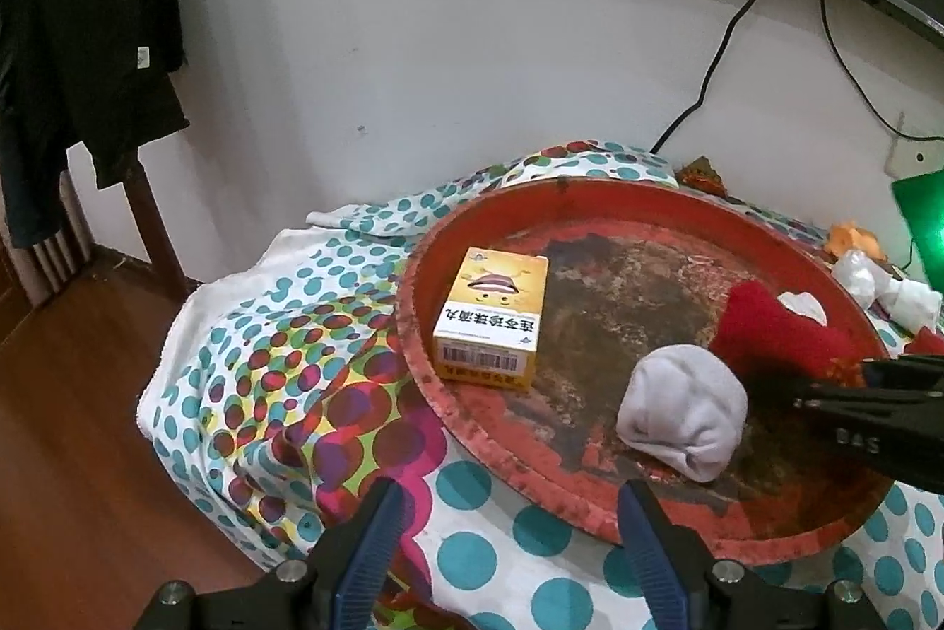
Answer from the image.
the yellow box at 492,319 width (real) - 2 inches
